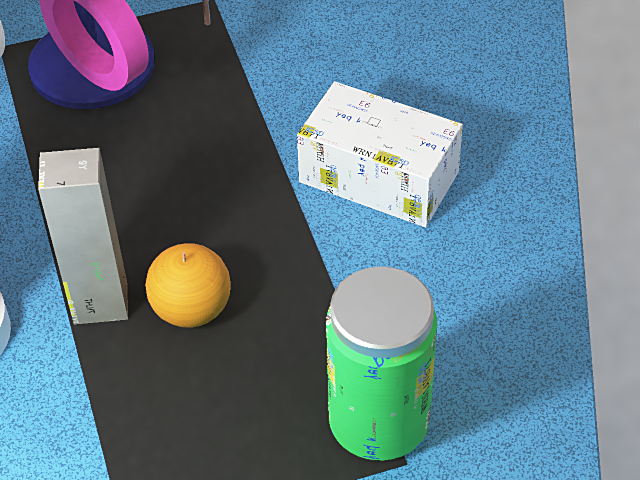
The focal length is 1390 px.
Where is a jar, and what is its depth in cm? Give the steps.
Position in the image: (380, 362)
Endpoints: (327, 363), (433, 363)
Size in pixels = 433 - 327 = 106 px
Actual size ~ 7.8 cm
Depth = focal length * actual size / size in pixels = 1390 * 7.8 / 106 = 102.3 cm
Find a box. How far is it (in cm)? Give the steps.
Position in the image: (379, 153)
Endpoints: (303, 125), (453, 179)
Size in pixels = sqrt((453 - 303)**2 + (179 - 125)**2) = 159 px
Actual size ~ 14.6 cm
Depth = focal length * actual size / size in pixels = 1390 * 14.6 / 159 = 127.6 cm
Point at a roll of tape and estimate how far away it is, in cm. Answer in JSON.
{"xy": [88, 51], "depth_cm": 122.3}
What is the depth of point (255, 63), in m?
1.39
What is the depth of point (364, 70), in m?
1.38
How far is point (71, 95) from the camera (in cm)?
134.6
